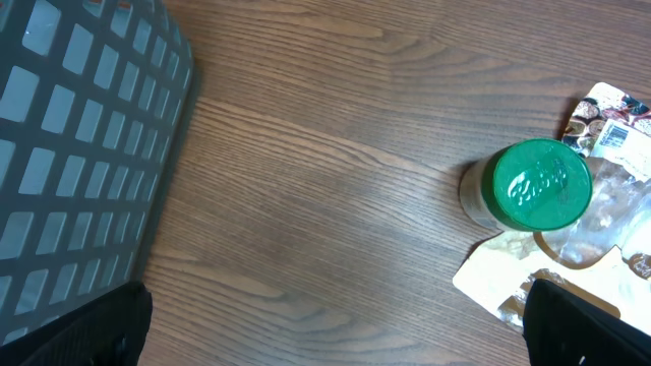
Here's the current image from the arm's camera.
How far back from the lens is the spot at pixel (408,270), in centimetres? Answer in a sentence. The picture puts the spot at pixel (408,270) at a depth of 31.0 cm.
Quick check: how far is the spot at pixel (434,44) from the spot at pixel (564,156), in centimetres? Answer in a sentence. Going straight from the spot at pixel (434,44) to the spot at pixel (564,156) covers 17.2 cm.
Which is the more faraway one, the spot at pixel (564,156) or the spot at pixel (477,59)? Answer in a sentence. Of the spot at pixel (564,156) and the spot at pixel (477,59), the more distant from the viewpoint is the spot at pixel (477,59).
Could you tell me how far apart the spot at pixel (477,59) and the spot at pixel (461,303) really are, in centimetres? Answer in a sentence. A string stretched from the spot at pixel (477,59) to the spot at pixel (461,303) would measure 23.7 cm.
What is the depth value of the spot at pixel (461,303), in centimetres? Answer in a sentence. The range from the camera to the spot at pixel (461,303) is 30.2 cm.
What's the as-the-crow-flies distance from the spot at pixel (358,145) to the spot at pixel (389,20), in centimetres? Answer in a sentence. The distance from the spot at pixel (358,145) to the spot at pixel (389,20) is 13.7 cm.
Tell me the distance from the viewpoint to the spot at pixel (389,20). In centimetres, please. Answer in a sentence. The spot at pixel (389,20) appears at a camera distance of 34.2 cm.
